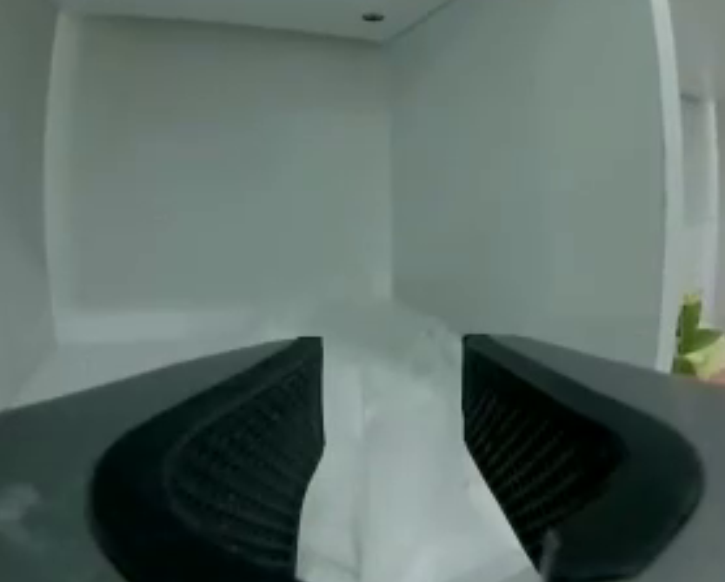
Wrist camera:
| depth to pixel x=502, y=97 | 17.1 cm |
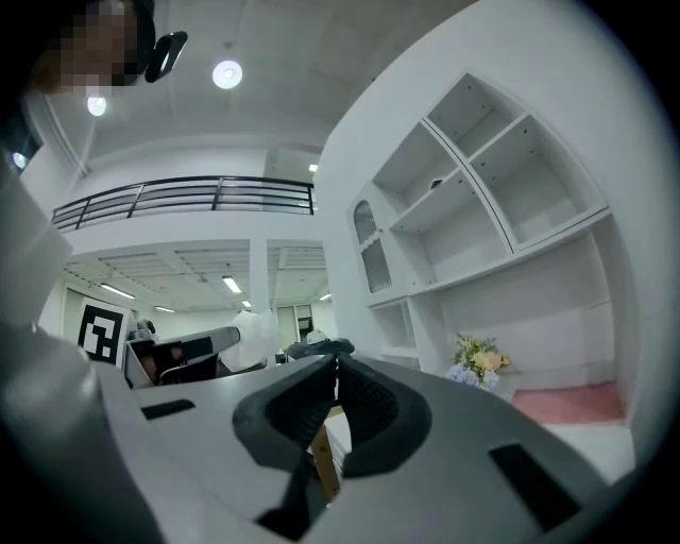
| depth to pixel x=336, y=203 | 181.4 cm |
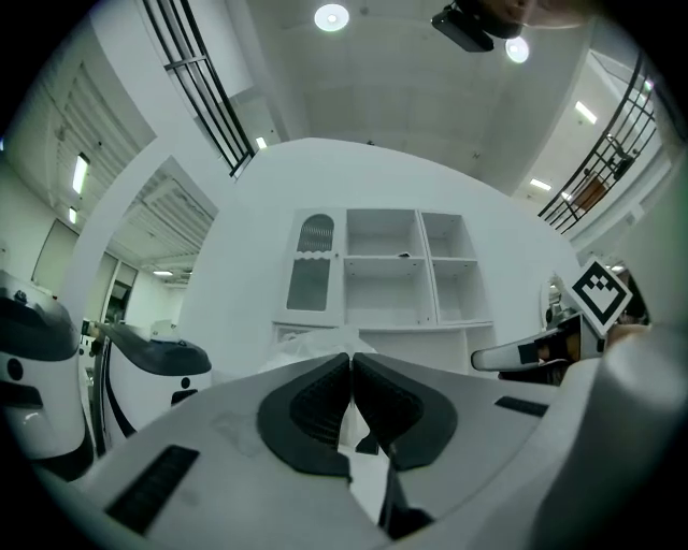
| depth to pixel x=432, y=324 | 60.0 cm |
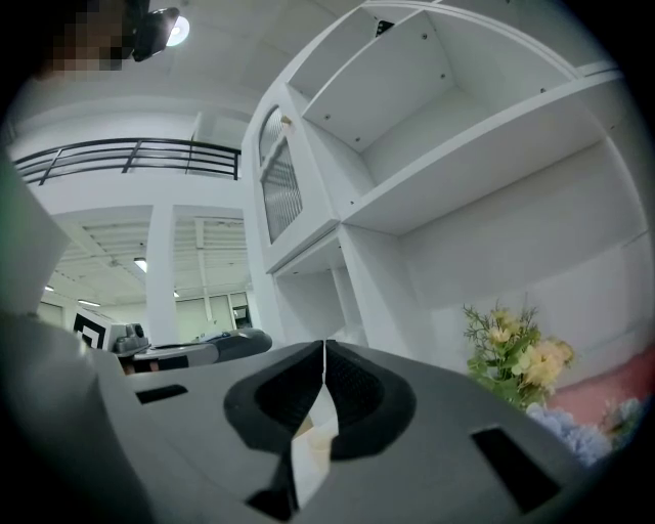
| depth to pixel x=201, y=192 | 131.5 cm |
